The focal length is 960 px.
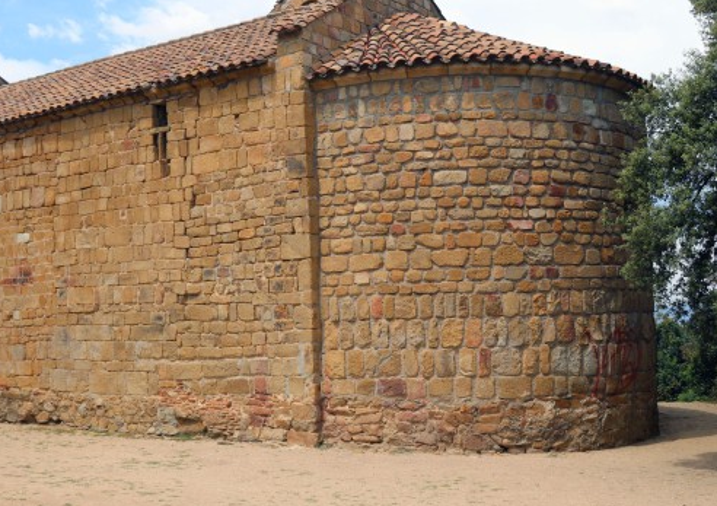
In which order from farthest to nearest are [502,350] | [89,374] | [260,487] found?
[89,374] → [502,350] → [260,487]

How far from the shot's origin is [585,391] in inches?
538

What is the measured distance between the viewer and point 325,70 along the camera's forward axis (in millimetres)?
13956

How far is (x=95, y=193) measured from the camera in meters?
16.4

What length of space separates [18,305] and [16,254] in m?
0.95

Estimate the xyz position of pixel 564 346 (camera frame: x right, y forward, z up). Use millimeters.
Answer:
(2848, 13577, -1288)

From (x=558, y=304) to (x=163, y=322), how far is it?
20.3 ft

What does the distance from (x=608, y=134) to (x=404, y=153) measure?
319cm

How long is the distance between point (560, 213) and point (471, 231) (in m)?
1.35

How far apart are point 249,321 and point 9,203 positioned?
622 centimetres

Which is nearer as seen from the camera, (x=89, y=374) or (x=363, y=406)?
(x=363, y=406)

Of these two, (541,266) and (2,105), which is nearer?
(541,266)

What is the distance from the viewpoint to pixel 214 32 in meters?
18.7

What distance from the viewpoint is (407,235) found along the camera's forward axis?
13.6 m

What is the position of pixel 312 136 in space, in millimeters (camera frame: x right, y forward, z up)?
(-681, 14143, 1724)

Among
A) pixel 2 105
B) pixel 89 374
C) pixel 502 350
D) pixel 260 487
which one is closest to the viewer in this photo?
pixel 260 487

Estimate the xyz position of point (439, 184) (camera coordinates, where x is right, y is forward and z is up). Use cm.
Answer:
(113, 1358, 97)

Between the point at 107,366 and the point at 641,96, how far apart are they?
948 centimetres

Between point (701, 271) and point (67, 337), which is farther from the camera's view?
point (67, 337)

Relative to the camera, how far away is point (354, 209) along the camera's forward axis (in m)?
13.8

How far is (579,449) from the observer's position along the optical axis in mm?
13568

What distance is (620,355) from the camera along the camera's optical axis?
559 inches

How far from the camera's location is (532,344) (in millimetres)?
13445
